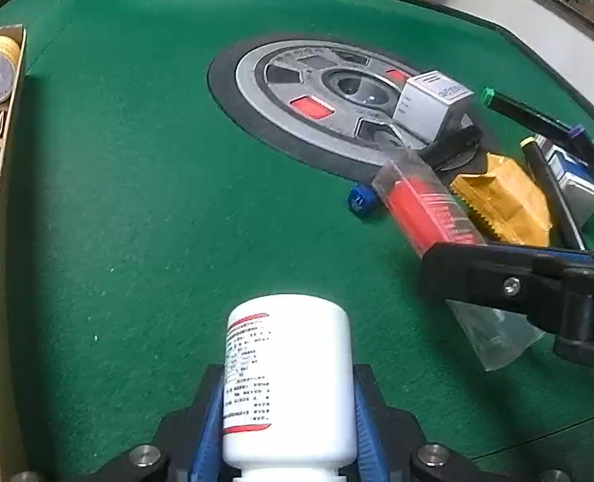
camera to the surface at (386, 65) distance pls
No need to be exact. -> That's 36 cm.
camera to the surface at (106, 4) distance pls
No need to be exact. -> That's 37 cm.
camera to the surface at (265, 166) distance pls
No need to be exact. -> That's 22 cm.
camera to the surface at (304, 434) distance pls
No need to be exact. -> That's 9 cm.
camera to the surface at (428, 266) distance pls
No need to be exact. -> That's 14 cm.
